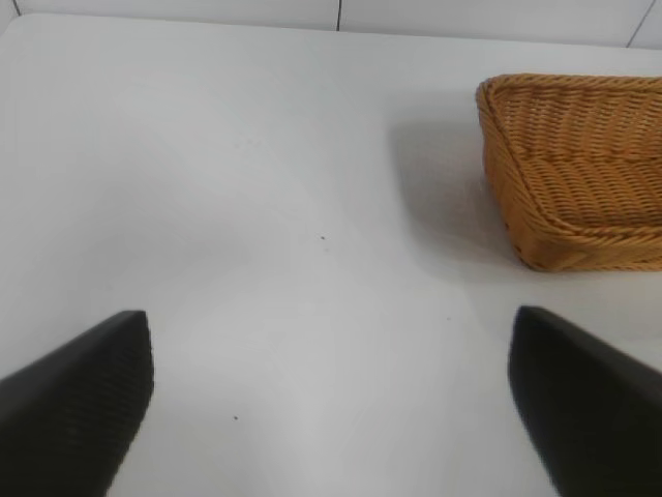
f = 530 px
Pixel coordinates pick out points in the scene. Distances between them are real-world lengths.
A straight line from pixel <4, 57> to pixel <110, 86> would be 12.7 cm long.
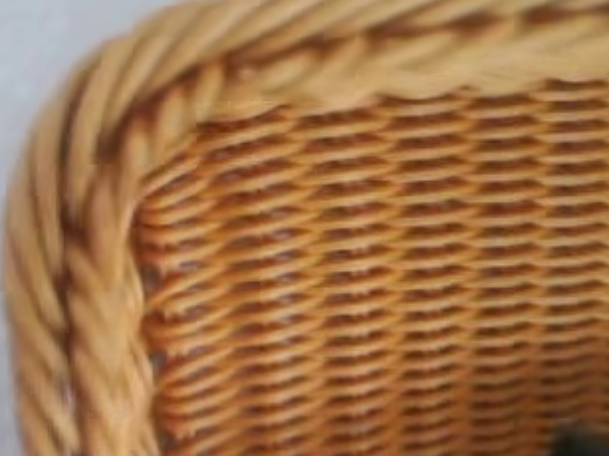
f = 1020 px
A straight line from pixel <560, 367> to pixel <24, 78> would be 15.7 cm long.
